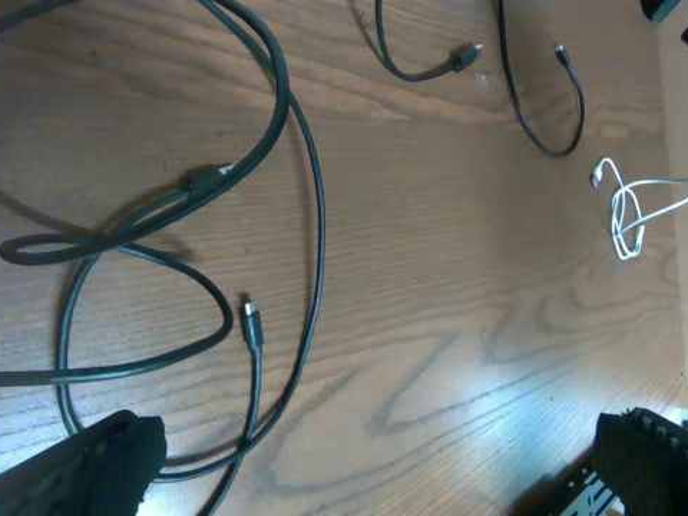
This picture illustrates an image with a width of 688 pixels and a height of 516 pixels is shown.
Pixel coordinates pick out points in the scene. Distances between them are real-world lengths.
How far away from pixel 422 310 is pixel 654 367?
53.4 centimetres

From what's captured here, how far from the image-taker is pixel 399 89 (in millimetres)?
359

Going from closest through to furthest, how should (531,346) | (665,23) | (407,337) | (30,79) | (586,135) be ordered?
(30,79) → (407,337) → (531,346) → (586,135) → (665,23)

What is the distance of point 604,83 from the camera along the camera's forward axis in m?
0.591

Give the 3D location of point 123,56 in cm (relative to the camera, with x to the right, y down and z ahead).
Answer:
(-11.1, -10.2, 24.1)

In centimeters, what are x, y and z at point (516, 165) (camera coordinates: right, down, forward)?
(17.5, -9.3, 45.9)

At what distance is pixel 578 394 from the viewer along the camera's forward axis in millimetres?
526

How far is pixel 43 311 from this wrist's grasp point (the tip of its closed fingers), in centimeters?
18.9

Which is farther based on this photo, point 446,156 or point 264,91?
point 446,156

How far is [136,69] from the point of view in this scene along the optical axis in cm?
24.5

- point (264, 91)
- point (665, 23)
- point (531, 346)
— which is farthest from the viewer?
point (665, 23)

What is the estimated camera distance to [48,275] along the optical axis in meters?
0.221

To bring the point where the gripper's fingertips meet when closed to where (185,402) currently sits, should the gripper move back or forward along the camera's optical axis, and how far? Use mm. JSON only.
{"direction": "forward", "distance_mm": 163}

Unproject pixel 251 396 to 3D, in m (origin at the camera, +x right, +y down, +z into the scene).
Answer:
(-0.054, 0.082, 0.280)

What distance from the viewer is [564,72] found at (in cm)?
52.5

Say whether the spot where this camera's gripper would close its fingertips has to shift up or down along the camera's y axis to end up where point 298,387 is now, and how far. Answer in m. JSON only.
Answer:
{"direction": "down", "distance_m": 0.049}

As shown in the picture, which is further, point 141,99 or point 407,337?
point 407,337

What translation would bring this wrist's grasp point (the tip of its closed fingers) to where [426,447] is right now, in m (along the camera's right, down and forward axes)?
(0.061, 0.118, 0.273)

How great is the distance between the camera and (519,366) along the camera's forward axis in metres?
0.452

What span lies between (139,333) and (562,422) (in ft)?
1.501

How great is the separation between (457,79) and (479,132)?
5.1 cm

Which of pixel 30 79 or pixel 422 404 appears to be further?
pixel 422 404

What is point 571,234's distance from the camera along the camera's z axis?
1.727 feet

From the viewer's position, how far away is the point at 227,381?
0.272m

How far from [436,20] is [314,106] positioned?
158mm

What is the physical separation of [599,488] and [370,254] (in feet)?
1.289

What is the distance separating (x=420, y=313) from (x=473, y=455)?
146mm
